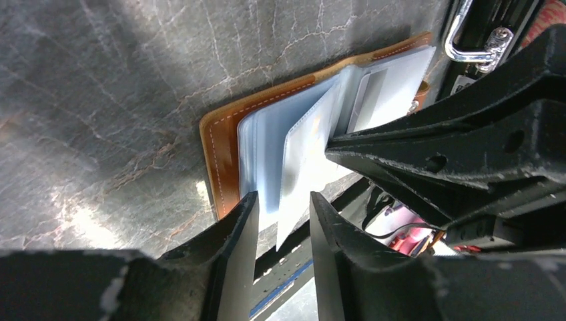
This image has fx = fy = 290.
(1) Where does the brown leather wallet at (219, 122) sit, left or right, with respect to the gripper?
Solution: Left.
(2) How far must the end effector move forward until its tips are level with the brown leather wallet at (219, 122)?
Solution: Around 0.5cm.
